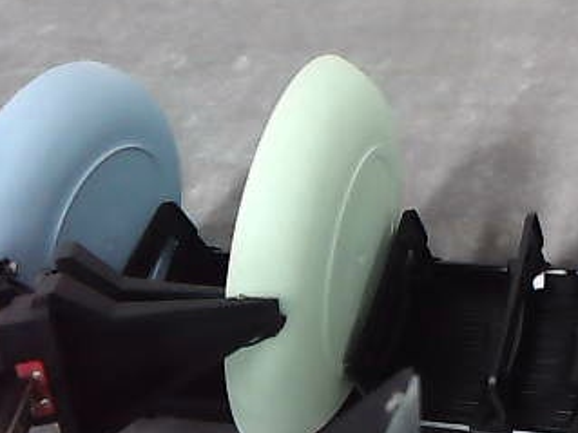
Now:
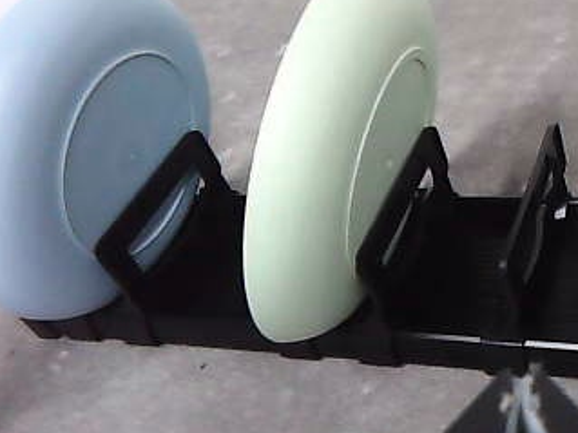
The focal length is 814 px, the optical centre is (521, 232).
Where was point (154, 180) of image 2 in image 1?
[134, 263]
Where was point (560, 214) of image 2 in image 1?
[538, 284]
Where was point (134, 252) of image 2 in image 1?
hidden
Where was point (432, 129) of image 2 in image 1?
[409, 213]
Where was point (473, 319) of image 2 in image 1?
[461, 403]
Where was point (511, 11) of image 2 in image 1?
[476, 26]
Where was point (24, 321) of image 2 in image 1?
hidden
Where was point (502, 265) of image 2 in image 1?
[491, 383]
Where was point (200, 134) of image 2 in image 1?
[174, 205]
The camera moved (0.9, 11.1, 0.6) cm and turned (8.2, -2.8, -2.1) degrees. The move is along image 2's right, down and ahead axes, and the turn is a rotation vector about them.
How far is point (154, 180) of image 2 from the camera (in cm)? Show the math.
In image 1: (134, 263)
Lens distortion: small
Without the rotation = (134, 263) rotated by (-8.2, 2.8, 2.1) degrees = (174, 366)
Disparity in y = 366 - 180 = 186 px
Pixels from centre = 366 - 232 = 134 px
Depth = (focal length * move down - pixels from centre * move ahead) / disparity = (814 * 11.1 - 134 * 0.6) / 186 = (9035.4 - 80.4) / 186 = 8955 / 186 = 48.1 cm
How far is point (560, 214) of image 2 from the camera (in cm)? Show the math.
In image 1: (538, 284)
Lens distortion: small
Without the rotation = (538, 284) rotated by (-8.2, 2.8, 2.1) degrees = (575, 404)
Disparity in y = 404 - 214 = 190 px
Pixels from centre = 404 - 232 = 172 px
Depth = (focal length * move down - pixels from centre * move ahead) / disparity = (814 * 11.1 - 172 * 0.6) / 190 = (9035.4 - 103.2) / 190 = 8932.2 / 190 = 47.0 cm
